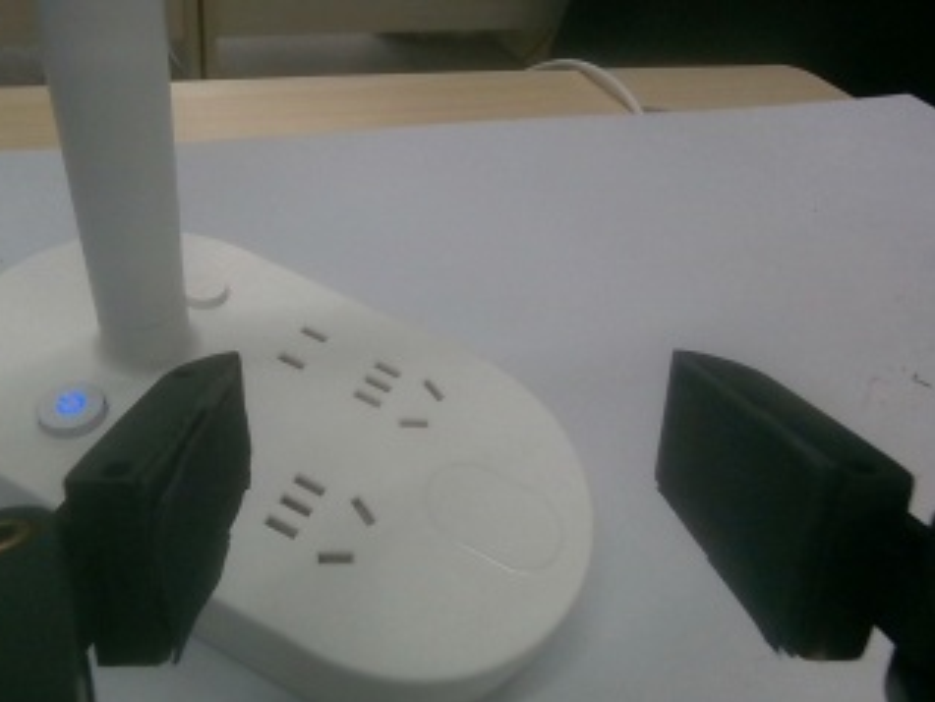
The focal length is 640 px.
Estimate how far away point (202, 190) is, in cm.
27.4
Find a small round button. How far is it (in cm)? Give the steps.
Pixel: (72, 405)
Opposite edges: (36, 409), (107, 409)
Apparent size = 107 − 36 = 71 px
Real size ≈ 1.6 cm
Distance from the camera = focal length × real size ÷ apparent size = 640 × 1.6 ÷ 71 = 14.4 cm
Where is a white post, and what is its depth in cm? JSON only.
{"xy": [104, 36], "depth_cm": 10.9}
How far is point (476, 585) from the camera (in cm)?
14.3
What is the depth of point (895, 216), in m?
0.371
